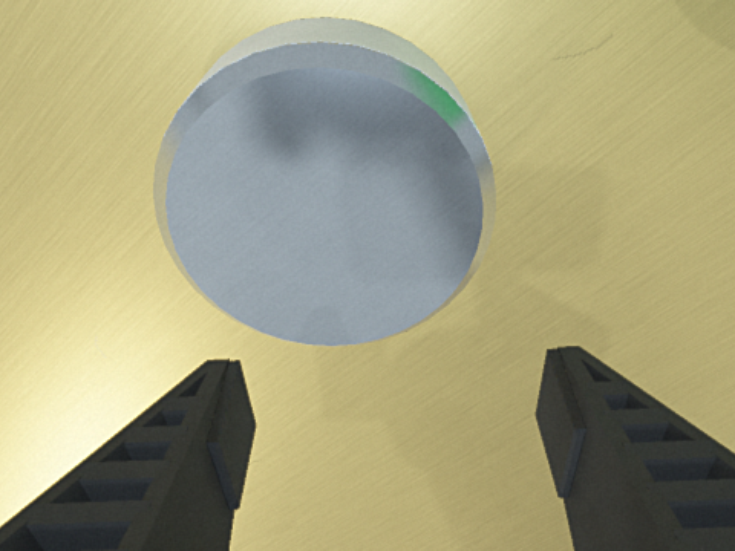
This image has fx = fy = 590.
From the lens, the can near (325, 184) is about 13.8 centimeters away.
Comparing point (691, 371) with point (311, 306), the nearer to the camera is point (311, 306).
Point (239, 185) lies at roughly 13.8 centimeters from the camera.
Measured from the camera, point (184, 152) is 13.3 centimeters away.
